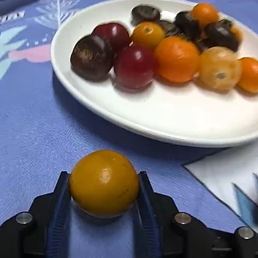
the yellow-orange fruit seen at (103, 182) aperture needed	3 centimetres.
distance from camera to the yellow-orange fruit seen at (103, 182)	10 centimetres.
sensor-to-white plate seen at (175, 118) distance	17 centimetres.
